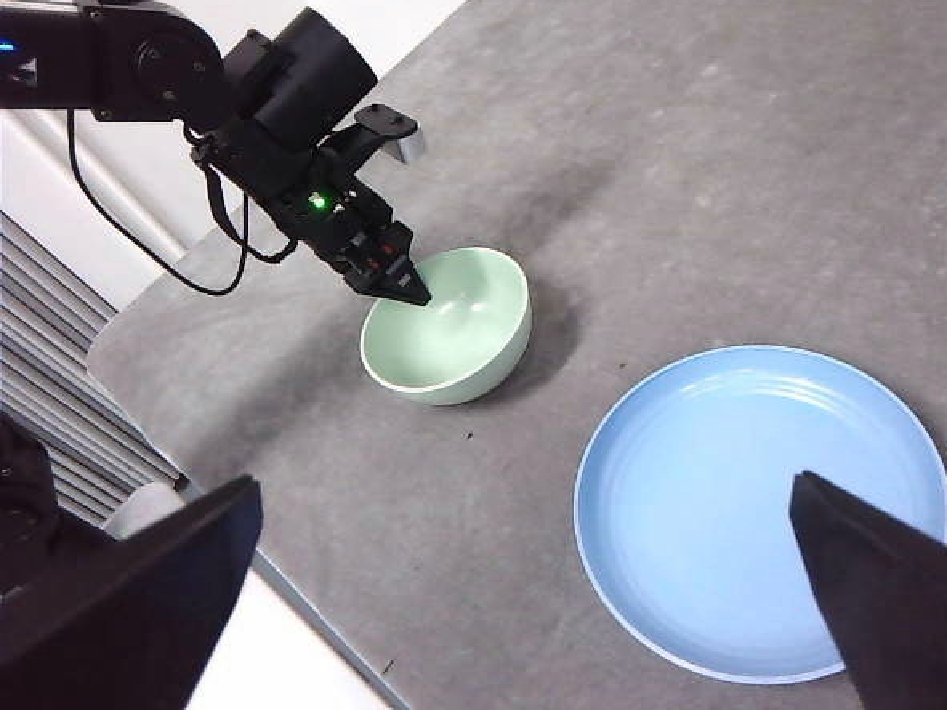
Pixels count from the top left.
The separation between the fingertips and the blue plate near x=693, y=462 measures 341 millimeters.
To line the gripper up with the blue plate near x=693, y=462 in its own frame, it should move 102 millimeters to the right and 168 millimeters down.
